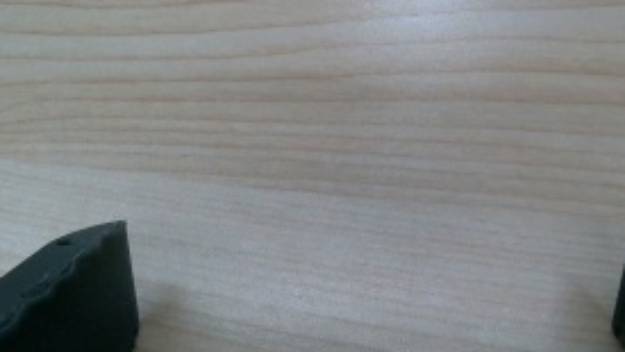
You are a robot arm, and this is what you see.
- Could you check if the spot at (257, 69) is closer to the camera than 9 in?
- Yes
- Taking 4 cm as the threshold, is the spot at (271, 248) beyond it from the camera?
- Yes
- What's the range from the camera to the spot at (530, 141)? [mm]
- Around 115 mm
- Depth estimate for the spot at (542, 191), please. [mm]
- Around 108 mm
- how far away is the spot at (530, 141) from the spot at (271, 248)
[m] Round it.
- Around 0.07 m
